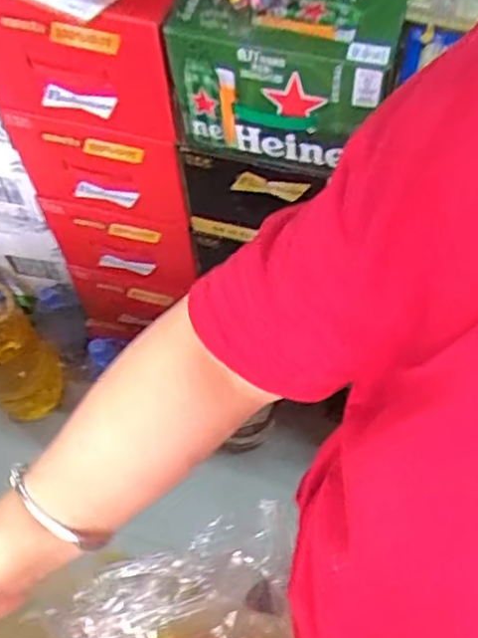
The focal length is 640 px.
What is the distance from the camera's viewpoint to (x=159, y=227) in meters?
1.150

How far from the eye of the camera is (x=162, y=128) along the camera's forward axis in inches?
38.69

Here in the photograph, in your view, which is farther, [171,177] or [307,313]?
[171,177]

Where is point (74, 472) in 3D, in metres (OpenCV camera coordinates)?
(-0.098, 0.092, 0.385)

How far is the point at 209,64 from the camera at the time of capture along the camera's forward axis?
2.731 feet

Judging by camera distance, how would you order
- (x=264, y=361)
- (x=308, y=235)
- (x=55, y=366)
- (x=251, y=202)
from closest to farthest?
1. (x=308, y=235)
2. (x=264, y=361)
3. (x=251, y=202)
4. (x=55, y=366)

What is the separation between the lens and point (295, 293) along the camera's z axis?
0.341m

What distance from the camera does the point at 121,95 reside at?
95.2 centimetres

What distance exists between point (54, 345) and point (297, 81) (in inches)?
35.24

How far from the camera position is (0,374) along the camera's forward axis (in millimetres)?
1419

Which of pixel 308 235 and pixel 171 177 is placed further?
pixel 171 177

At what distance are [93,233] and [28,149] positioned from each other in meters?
0.178

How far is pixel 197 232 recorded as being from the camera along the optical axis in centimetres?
111.6

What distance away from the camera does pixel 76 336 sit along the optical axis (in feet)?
4.989

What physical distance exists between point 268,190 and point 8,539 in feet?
2.332

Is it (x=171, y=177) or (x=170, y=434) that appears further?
(x=171, y=177)

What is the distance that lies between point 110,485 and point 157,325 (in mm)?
101

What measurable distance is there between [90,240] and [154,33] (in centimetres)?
46.4

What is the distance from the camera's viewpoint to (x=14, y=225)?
1.384 metres

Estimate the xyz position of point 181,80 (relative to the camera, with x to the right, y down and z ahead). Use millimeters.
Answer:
(-67, -290, 865)

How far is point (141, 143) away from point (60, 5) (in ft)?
0.643

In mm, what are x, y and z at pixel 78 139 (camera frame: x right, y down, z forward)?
(-232, -255, 1026)

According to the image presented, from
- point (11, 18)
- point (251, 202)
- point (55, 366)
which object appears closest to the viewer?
point (11, 18)
